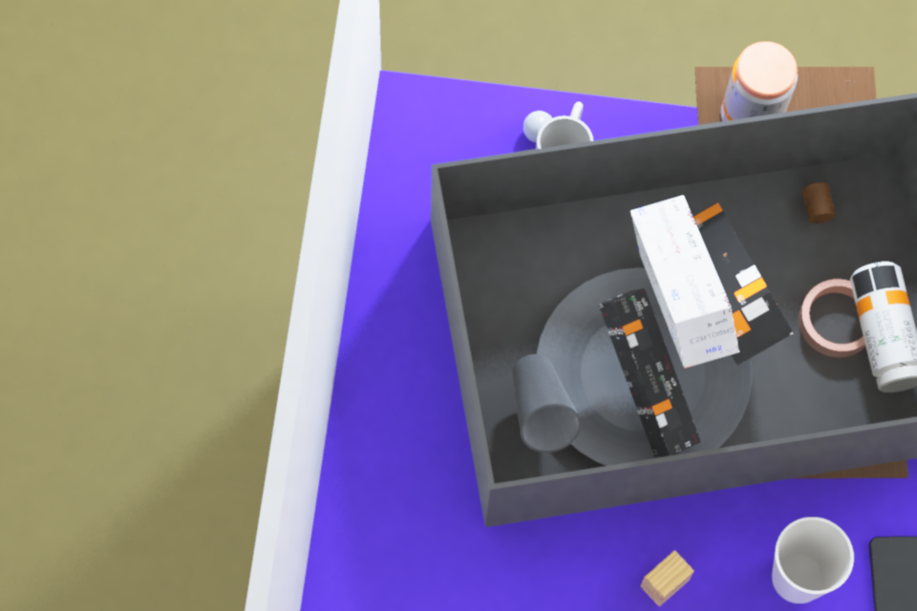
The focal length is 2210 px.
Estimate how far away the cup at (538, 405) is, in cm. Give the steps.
Physical size ≈ 11.9 cm
Endpoints: (517, 362), (561, 449)
Apparent size = √((561 - 517)² + (449 - 362)²) = 97 px
Depth = focal length · physical size / apparent size = 2210 · 11.9 / 97 = 271.1 cm
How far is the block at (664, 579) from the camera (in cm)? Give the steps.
Physical size ≈ 5.7 cm
Endpoints: (649, 594), (685, 562)
Apparent size = √((685 - 649)² + (594 - 562)²) = 48 px
Depth = focal length · physical size / apparent size = 2210 · 5.7 / 48 = 262.4 cm
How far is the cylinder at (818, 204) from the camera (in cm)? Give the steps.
Physical size ≈ 5.0 cm
Endpoints: (813, 183), (823, 222)
Apparent size = √((823 - 813)² + (222 - 183)²) = 40 px
Depth = focal length · physical size / apparent size = 2210 · 5.0 / 40 = 276.2 cm
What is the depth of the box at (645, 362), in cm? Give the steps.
Physical size ≈ 19.7 cm
Endpoints: (620, 295), (678, 451)
Apparent size = √((678 - 620)² + (451 - 295)²) = 166 px
Depth = focal length · physical size / apparent size = 2210 · 19.7 / 166 = 262.3 cm
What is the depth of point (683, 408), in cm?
260.4
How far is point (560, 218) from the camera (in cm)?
275.4
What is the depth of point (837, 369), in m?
2.693
